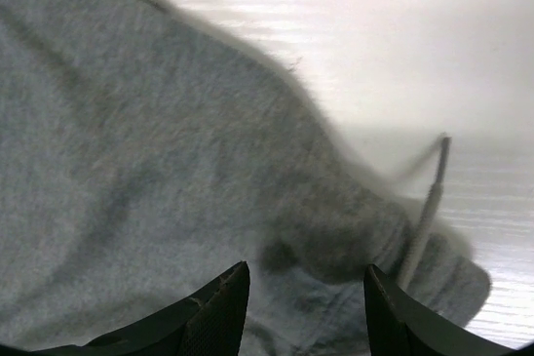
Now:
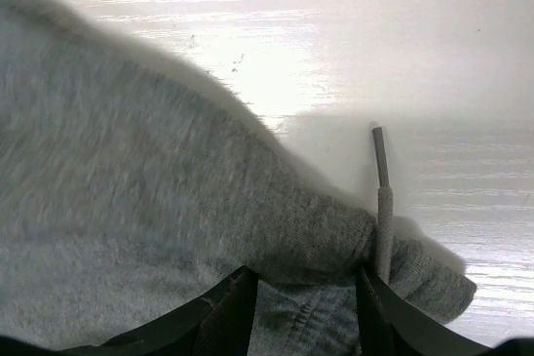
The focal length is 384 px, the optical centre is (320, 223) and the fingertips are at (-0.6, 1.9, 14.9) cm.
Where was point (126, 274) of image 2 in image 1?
[178, 244]
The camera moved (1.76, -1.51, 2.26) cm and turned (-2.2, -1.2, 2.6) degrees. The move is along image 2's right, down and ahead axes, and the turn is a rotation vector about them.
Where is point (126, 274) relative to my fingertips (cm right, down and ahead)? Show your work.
Match in image 1: (178, 244)
Lens distortion: small
With the camera's turn undone = (178, 244) rotated by (2.2, 1.2, -2.6) degrees = (188, 235)
Disparity in x = 188 − 126 = 62 px
Pixels from centre = 188 − 320 = -132 px
Depth = (focal length × move right − pixels from centre × move ahead) ÷ disparity = (384 × 1.76 − (-132) × 2.26) ÷ 62 = (675.84 − (-298.32)) ÷ 62 = 974.16 ÷ 62 = 15.7 cm
Right of the camera = (x − centre x) × depth ÷ focal length = (126 − 320) × 15.7 ÷ 384 = -7.9 cm
Down from the camera = (y − centre y) × depth ÷ focal length = (274 − 223) × 15.7 ÷ 384 = 2.1 cm
From the fingertips = (right, down, depth) − fingertips = (-7.9, 2.1, 15.7) − (-0.6, 1.9, 14.9) = (-7.3, 0.2, 0.8) cm
Between the fingers? no
